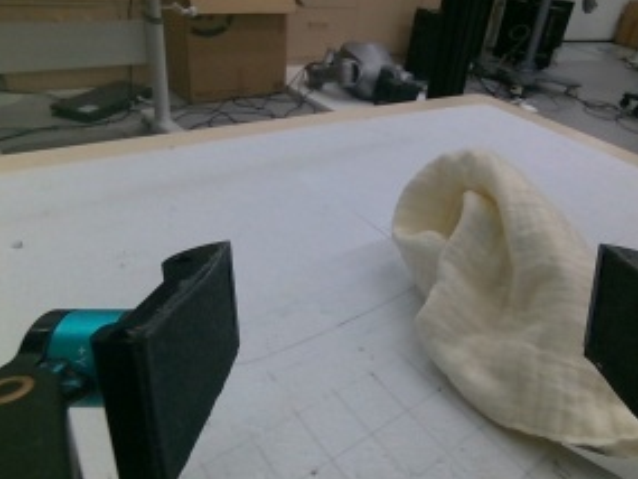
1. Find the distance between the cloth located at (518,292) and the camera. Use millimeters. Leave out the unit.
204
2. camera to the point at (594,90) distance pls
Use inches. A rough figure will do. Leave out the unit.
130
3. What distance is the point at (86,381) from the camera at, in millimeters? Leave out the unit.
75
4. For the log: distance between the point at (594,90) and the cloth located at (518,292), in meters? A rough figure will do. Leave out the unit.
3.78
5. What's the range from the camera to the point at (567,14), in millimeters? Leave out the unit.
3410
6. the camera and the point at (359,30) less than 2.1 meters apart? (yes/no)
no
